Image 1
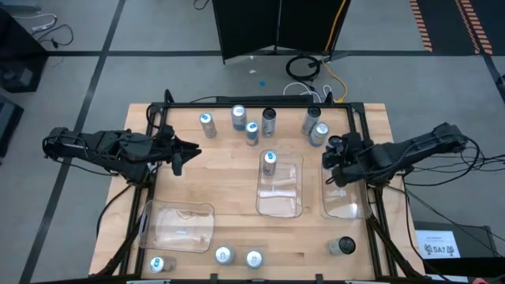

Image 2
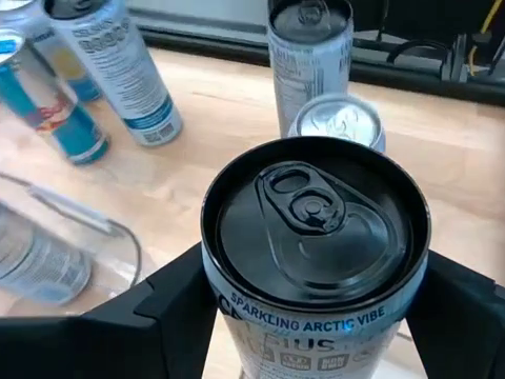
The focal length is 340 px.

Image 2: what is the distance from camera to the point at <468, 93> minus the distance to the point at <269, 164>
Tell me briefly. 253 millimetres more distance.
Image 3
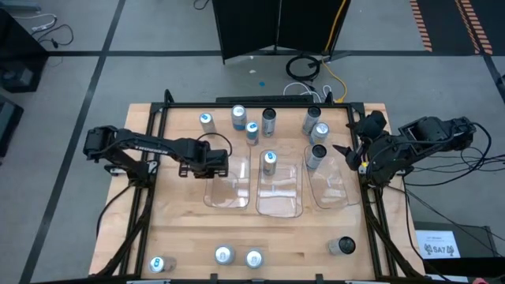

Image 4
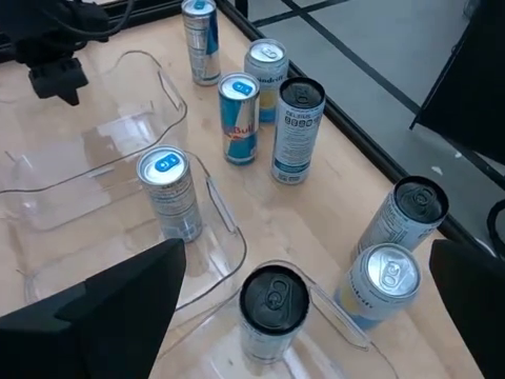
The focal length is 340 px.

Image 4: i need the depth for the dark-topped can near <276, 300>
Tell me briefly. It's 263 millimetres away.
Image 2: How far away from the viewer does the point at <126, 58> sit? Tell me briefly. Depth: 294 millimetres.
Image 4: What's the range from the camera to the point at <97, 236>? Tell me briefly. Roughly 468 millimetres from the viewpoint.
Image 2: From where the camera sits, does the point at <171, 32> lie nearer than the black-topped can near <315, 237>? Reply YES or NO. NO.
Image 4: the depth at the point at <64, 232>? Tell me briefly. The depth is 470 millimetres.
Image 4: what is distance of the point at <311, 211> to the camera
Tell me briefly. 491 millimetres or so.
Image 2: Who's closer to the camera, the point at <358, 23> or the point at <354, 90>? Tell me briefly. Should be the point at <354, 90>.
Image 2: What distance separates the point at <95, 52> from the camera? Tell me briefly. Depth: 278 millimetres.
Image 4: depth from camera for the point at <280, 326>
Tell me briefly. Depth: 252 millimetres.
